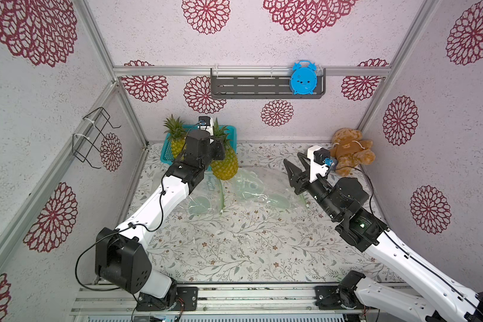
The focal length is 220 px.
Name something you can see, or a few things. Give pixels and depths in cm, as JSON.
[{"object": "brown teddy bear", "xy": [352, 151], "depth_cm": 107.5}, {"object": "black wire rack", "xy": [80, 144], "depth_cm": 73.4}, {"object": "blue alarm clock", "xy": [304, 79], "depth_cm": 90.2}]
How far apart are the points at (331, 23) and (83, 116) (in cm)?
97.0
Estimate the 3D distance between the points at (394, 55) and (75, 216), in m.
1.363
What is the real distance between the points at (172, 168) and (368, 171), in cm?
103.6
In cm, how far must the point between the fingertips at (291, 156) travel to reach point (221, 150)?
22.1
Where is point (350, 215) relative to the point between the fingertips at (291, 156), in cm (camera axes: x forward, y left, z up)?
-15.3, -9.7, -13.7
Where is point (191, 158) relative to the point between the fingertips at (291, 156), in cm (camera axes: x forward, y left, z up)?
-4.9, 28.2, -0.5
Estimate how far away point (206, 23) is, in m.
0.821
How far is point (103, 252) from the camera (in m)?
0.426
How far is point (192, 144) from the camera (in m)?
0.579
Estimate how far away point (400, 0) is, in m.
0.774
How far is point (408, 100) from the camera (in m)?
0.888
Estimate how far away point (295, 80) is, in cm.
90.0
